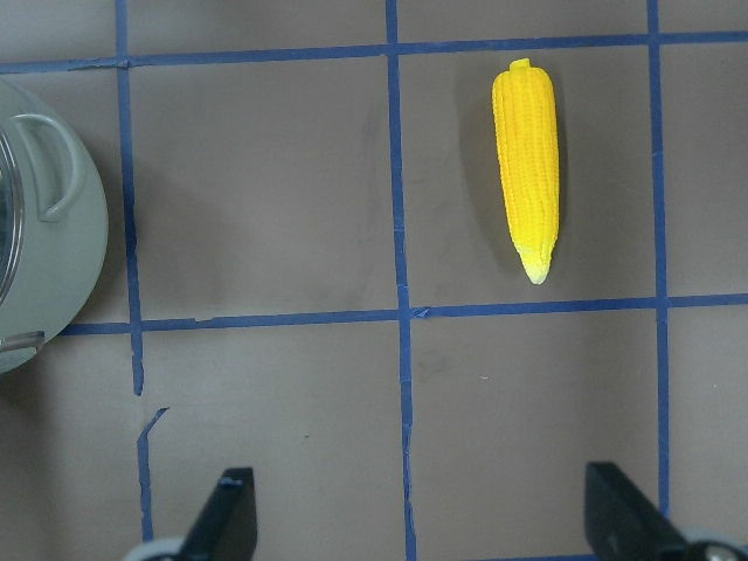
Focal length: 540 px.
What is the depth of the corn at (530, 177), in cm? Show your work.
Actual size: about 18.7 cm
Endpoints: (518, 60), (542, 281)
Size in the image = sqrt((542 - 518)^2 + (281 - 60)^2) = 222 px
Distance = focal length * actual size / size in the image = 540 * 18.7 / 222 = 45.5 cm
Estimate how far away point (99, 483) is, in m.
0.499
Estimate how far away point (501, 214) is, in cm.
49.0
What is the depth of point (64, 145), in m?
0.382
